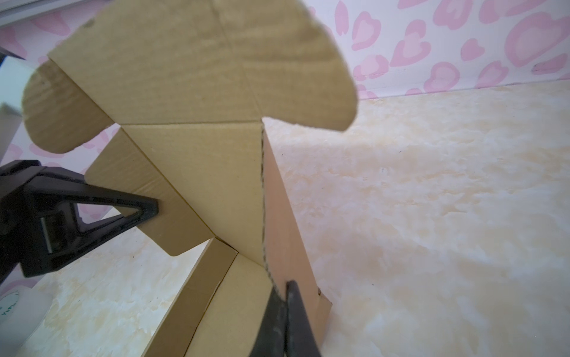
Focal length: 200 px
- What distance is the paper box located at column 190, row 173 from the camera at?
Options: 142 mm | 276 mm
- 142 mm
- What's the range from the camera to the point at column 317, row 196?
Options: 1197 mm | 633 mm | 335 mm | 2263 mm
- 335 mm
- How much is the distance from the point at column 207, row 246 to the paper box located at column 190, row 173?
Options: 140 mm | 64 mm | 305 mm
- 140 mm
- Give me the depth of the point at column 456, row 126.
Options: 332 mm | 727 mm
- 332 mm
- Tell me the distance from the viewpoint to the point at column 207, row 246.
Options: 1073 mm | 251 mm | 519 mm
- 251 mm
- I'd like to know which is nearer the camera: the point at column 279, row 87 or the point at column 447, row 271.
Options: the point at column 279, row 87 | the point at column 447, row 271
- the point at column 279, row 87
